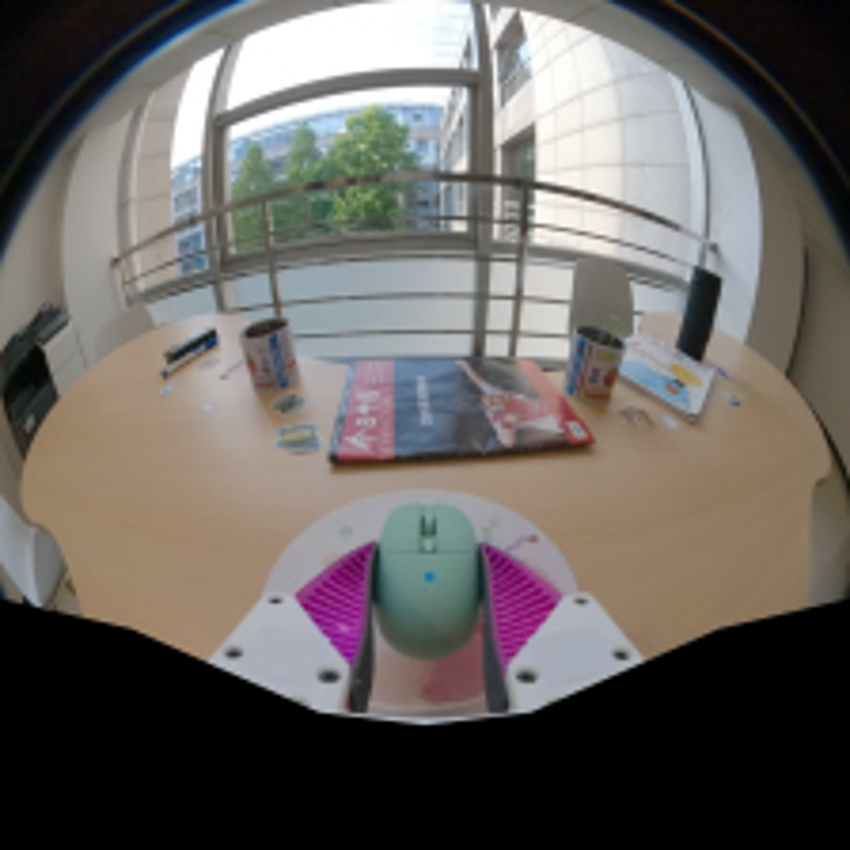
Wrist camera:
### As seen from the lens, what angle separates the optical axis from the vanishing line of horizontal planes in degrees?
Around 38°

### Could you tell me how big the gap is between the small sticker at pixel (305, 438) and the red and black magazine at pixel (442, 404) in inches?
Around 0.7 in

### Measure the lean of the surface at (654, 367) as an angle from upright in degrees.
Around 90°

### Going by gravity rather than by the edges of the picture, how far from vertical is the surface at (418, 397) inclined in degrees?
Around 89°

